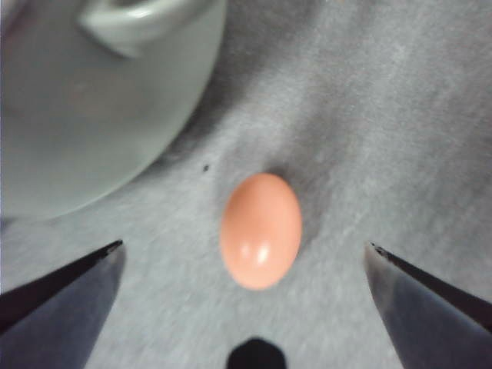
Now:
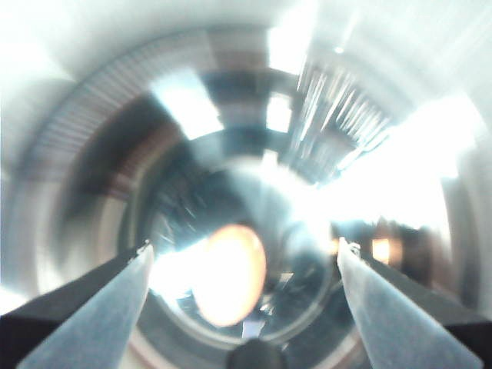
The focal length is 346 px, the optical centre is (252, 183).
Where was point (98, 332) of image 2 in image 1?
on the gripper
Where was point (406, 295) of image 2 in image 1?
on the gripper
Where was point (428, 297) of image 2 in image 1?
on the gripper
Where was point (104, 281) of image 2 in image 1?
on the gripper
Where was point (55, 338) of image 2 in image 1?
on the gripper
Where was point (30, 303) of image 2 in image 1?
on the gripper
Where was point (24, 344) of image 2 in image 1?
on the gripper
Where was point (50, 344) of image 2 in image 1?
on the gripper
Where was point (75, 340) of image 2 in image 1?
on the gripper
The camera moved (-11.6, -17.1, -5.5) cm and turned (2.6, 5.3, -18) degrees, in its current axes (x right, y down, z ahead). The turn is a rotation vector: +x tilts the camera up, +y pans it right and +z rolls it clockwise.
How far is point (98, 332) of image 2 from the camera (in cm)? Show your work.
Match in image 1: it moves with the camera, so can't triangulate
Depth by eye: about 9.1 cm
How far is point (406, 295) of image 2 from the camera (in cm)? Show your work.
Match in image 1: it moves with the camera, so can't triangulate
Depth by eye: about 9.3 cm
